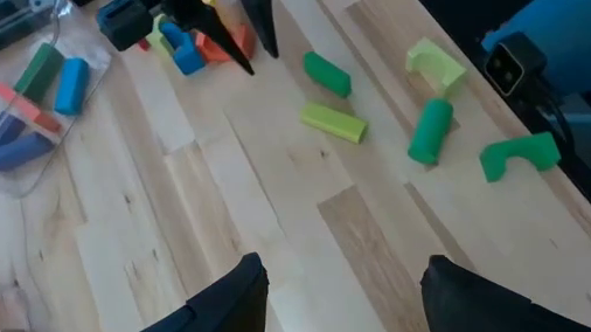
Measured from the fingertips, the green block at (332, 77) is 13.6 inches away.
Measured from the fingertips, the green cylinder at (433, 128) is 12.2 inches away.
